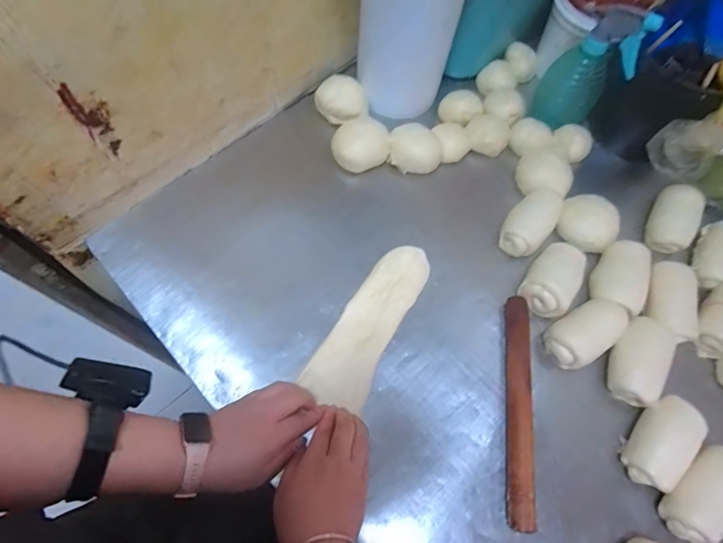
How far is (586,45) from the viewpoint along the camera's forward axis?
22.63 inches

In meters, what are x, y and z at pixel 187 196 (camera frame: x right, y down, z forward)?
(-0.233, -0.101, 0.583)

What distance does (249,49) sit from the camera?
53.2cm

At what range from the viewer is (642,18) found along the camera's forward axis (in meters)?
0.501

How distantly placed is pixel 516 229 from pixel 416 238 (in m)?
0.125

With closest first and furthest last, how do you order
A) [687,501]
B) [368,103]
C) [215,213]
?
[687,501] → [215,213] → [368,103]

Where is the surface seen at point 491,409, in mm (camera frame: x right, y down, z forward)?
(145, 154, 485)

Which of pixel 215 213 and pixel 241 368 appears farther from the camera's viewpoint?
pixel 215 213

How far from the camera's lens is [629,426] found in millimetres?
486

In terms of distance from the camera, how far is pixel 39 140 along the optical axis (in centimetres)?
42.1

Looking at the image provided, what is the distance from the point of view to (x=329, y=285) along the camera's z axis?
0.533 meters

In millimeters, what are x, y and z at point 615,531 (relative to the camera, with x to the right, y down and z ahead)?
(261, 266, 446)

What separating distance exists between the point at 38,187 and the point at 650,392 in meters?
0.688

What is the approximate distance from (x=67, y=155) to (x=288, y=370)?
0.327m

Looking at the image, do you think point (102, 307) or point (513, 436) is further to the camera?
point (102, 307)

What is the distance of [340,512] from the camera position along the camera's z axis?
38.6 centimetres

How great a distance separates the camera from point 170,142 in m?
0.534

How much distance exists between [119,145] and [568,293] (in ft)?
1.779

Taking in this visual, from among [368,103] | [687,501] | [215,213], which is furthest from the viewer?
[368,103]

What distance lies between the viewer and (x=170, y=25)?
1.446ft

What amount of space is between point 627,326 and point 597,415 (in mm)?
109

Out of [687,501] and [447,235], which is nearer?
[687,501]

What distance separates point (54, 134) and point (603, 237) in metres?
0.634
